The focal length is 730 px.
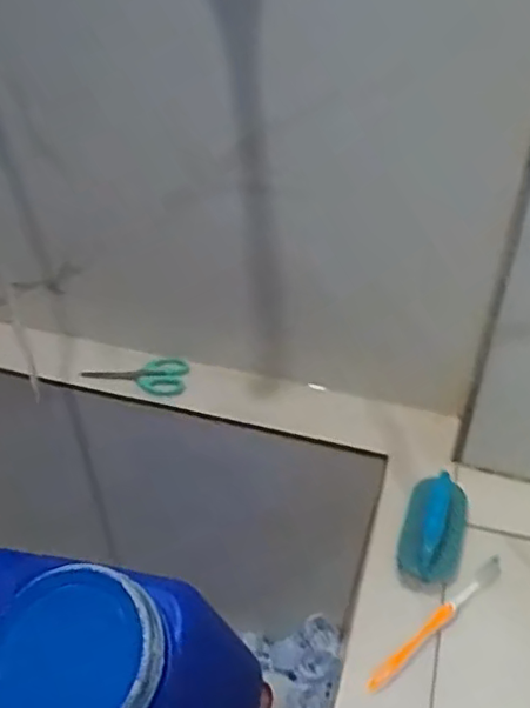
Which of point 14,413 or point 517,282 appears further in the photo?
point 14,413

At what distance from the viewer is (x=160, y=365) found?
0.857 metres

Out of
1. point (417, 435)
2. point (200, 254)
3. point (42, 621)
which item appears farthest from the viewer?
point (200, 254)

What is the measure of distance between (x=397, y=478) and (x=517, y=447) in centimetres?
12.4

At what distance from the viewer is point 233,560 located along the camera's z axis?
36.61 inches

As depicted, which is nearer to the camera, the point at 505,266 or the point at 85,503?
the point at 505,266

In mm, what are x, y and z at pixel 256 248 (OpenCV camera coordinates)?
(-9, -126, 885)

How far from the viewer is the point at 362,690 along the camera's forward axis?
1.819 feet

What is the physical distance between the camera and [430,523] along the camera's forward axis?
24.91 inches

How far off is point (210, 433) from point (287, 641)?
327 mm

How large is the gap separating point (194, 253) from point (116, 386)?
179mm

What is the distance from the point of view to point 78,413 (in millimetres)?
868

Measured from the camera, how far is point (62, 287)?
2.872ft

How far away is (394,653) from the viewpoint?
1.878 feet

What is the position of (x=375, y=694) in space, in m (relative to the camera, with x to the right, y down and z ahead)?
(0.085, 0.262, 0.552)

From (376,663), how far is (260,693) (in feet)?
0.741

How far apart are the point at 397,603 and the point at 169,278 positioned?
472 millimetres

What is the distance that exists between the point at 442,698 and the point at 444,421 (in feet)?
0.917

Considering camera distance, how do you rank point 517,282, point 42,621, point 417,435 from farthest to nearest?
point 417,435
point 517,282
point 42,621

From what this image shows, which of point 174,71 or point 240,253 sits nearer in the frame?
point 174,71

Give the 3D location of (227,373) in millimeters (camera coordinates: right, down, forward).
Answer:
(-44, 23, 864)

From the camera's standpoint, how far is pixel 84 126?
83.4 centimetres

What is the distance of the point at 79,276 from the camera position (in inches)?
33.98
